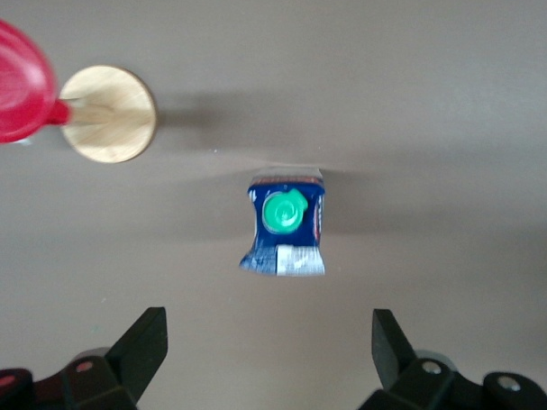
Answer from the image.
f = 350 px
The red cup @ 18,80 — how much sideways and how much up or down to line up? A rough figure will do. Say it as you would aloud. Left: fourteen centimetres, up: twelve centimetres.
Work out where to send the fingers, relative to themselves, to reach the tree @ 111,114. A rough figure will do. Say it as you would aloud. Left: twenty-two centimetres, up: fourteen centimetres, forward: thirty centimetres.
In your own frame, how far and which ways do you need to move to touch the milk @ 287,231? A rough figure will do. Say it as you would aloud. Right: one centimetre, up: three centimetres, forward: twelve centimetres.
